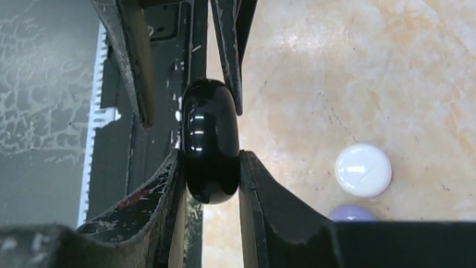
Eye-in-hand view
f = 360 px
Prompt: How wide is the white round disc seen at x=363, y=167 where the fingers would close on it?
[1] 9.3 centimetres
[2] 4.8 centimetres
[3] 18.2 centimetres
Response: 2

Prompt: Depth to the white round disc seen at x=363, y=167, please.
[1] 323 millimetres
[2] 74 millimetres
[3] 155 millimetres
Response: 1

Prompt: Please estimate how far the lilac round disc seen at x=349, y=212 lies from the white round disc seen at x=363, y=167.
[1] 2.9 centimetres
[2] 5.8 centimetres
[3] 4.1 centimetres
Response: 3

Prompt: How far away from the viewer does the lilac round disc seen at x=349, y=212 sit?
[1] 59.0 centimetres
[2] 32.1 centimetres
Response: 2

